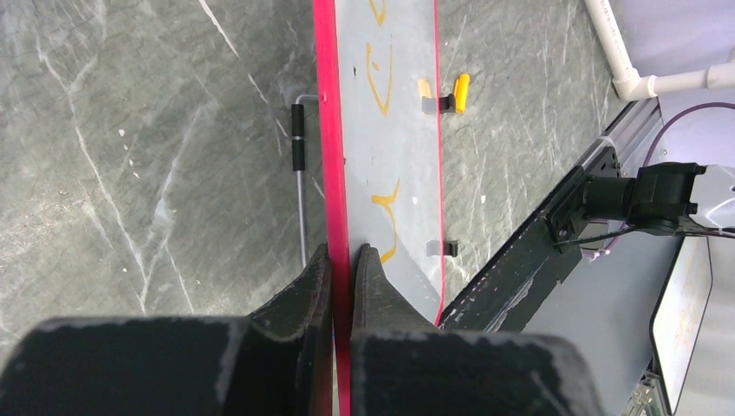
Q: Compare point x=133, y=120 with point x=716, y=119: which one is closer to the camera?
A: point x=133, y=120
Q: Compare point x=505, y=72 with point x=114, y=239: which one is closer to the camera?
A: point x=114, y=239
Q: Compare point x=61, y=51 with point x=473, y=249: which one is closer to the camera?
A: point x=61, y=51
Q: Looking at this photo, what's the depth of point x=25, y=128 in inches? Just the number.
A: 8.9
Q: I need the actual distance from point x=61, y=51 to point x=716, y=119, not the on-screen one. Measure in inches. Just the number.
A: 35.1
